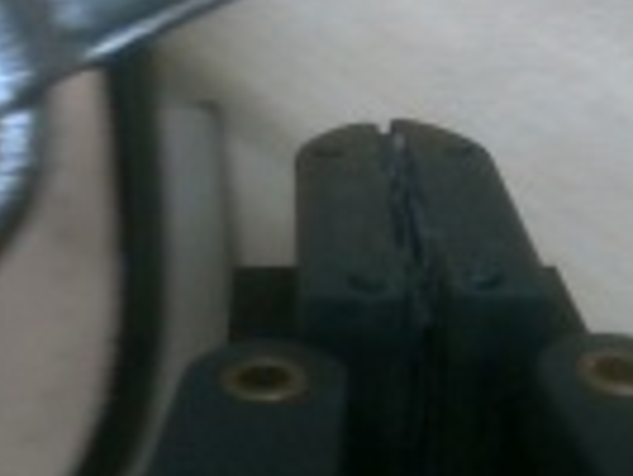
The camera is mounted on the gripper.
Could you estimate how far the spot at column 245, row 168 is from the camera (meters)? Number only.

0.136

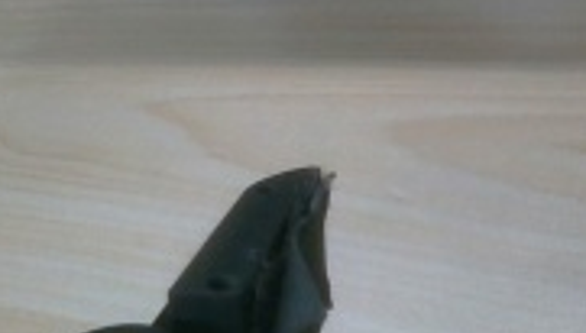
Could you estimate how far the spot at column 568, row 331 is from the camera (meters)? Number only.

0.140

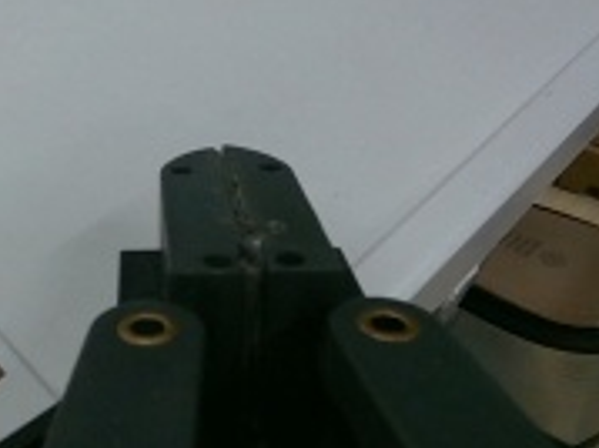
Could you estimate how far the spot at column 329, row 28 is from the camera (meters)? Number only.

0.159

